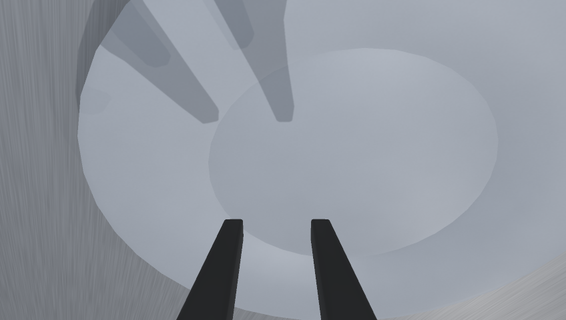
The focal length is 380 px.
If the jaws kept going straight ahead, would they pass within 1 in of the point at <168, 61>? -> No.
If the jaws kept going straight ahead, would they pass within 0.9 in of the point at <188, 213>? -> No.
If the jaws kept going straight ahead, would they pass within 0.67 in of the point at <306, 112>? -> No.
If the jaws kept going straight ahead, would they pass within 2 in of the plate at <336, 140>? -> Yes.
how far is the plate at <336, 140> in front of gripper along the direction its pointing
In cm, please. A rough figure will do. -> Roughly 4 cm.
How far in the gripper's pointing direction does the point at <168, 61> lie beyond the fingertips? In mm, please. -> Roughly 18 mm.
